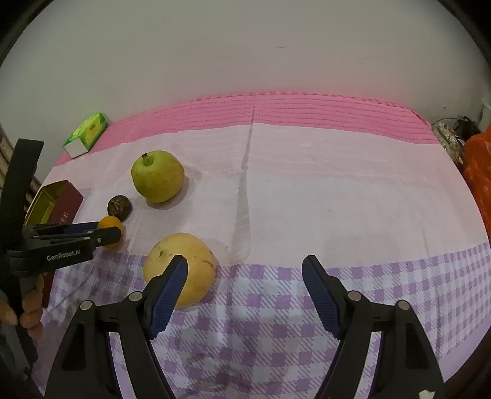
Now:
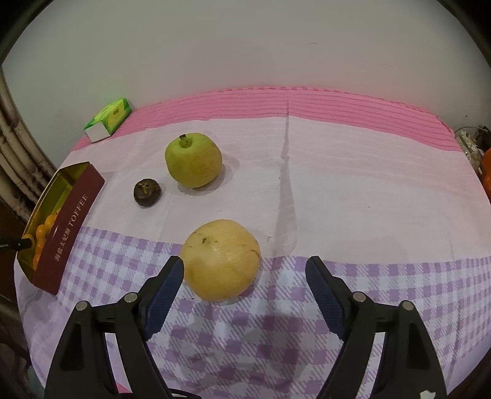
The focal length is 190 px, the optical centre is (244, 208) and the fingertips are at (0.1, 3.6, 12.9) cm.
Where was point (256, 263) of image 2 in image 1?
[209, 272]
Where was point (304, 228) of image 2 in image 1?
[258, 237]
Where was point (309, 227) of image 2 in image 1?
[263, 235]
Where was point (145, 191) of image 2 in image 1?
[117, 208]
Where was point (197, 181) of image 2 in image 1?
[161, 196]
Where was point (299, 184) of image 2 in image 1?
[257, 192]
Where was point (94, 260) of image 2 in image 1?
[77, 274]
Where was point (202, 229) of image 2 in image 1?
[161, 242]
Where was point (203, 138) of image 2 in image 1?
[164, 155]
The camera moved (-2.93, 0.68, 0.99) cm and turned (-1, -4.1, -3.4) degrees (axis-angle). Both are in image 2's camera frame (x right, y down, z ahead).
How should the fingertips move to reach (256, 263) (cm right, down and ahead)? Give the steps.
In image 1: (209, 272)
Lens distortion: small
Without the rotation = (209, 272) rotated by (1, 4.1, 3.4) degrees = (219, 266)
Disparity in x = 219 − 256 = -37 px
Pixels from centre = 219 − 244 = -25 px
Depth = (focal length × move right − pixels from centre × move ahead) / disparity = (190 × (-2.93) − (-25) × 0.99) / (-37) = (-556.7 − (-24.75)) / (-37) = -531.95 / (-37) = 14.4 cm
Right of the camera = (x − centre x) × depth / focal length = (256 − 244) × 14.4 / 190 = 0.9 cm
Down from the camera = (y − centre y) × depth / focal length = (263 − 208) × 14.4 / 190 = 4.2 cm
From the fingertips = (right, down, depth) − fingertips = (0.9, 4.2, 14.4) − (0.1, 3.6, 12.9) = (0.8, 0.6, 1.5) cm
Would closing now pinch that exact spot? maybe
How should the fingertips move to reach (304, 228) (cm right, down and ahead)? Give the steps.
In image 1: (258, 237)
Lens distortion: small
Without the rotation = (258, 237) rotated by (1, 4.1, 3.4) degrees = (270, 235)
Disparity in x = 270 − 304 = -34 px
Pixels from centre = 270 − 244 = 26 px
Depth = (focal length × move right − pixels from centre × move ahead) / disparity = (190 × (-2.93) − 26 × 0.99) / (-34) = (-556.7 − 25.74) / (-34) = -582.44 / (-34) = 17.1 cm
Right of the camera ≈ 5.6 cm
Down from the camera ≈ 1.9 cm
From the fingertips = (right, down, depth) − fingertips = (5.6, 1.9, 17.1) − (0.1, 3.6, 12.9) = (5.5, -1.7, 4.2) cm
Would closing now pinch that exact spot? no
